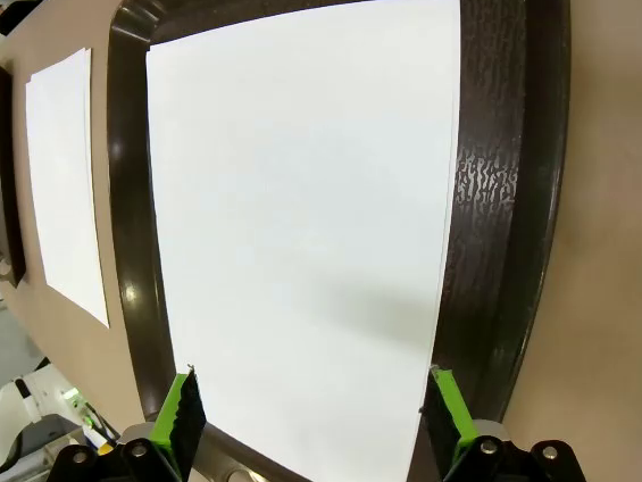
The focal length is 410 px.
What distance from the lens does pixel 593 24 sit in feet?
0.390

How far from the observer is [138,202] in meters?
0.290

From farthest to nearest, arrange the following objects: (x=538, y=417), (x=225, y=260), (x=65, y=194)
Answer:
(x=65, y=194)
(x=225, y=260)
(x=538, y=417)

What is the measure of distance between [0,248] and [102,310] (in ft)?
1.742

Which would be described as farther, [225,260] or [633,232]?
[225,260]

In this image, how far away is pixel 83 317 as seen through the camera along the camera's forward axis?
45.0 centimetres

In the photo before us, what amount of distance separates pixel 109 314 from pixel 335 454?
29.1 centimetres

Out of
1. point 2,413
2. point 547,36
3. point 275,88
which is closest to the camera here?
point 547,36

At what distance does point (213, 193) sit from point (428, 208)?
0.137 meters

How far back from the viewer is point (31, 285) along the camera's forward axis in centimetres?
58.7

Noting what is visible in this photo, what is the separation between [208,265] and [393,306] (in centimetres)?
13.3

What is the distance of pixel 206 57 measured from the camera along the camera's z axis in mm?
227

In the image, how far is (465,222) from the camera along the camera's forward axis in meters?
0.164

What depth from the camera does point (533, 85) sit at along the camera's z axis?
0.133 metres

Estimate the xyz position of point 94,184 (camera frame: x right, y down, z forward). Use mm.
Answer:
(-218, -56, 353)

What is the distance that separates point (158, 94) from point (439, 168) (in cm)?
20.1

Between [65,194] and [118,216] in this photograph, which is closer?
[118,216]

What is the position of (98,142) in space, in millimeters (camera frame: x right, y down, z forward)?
(-205, -93, 334)

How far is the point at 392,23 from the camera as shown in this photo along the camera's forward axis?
6.34 inches

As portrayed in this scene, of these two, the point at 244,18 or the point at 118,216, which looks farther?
the point at 118,216

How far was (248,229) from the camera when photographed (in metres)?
0.237

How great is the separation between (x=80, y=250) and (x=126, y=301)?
0.512 ft

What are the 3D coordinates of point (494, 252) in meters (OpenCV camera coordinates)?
(0.072, 0.004, 0.160)
